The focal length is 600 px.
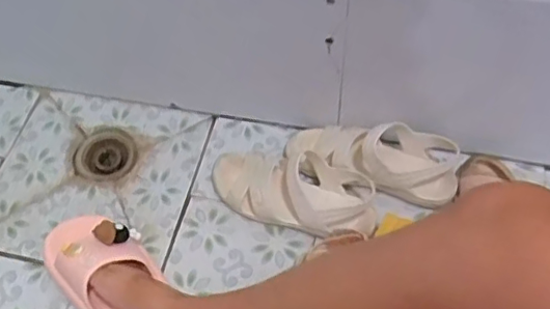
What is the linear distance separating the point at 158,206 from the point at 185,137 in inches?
5.69

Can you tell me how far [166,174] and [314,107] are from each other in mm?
254

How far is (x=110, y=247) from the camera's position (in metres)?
0.75

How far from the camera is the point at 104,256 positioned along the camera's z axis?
73.7 centimetres

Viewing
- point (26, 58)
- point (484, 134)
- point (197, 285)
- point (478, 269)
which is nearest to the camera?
point (478, 269)

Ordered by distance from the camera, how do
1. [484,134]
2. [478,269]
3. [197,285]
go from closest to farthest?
1. [478,269]
2. [197,285]
3. [484,134]

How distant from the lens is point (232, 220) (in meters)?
0.87

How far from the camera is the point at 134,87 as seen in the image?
1.02 meters

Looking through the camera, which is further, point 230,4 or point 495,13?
point 230,4

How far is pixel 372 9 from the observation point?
2.456 feet

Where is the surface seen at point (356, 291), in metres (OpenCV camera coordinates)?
(0.068, 0.115, 0.504)

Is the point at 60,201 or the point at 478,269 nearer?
the point at 478,269

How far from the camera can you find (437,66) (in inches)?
31.92

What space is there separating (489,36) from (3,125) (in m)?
0.77

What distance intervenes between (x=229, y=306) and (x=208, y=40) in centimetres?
43.4

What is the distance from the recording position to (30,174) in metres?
0.94

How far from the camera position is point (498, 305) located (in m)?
0.41

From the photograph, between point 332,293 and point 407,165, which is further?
point 407,165

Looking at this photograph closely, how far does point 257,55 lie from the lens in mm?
884

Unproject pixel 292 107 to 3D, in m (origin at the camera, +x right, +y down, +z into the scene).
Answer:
(0.027, -0.074, 0.947)

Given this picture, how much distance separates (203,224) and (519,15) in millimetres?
493

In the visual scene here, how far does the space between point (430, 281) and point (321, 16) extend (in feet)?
1.40

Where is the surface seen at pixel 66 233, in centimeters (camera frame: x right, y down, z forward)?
(-28.3, 10.8, 80.5)
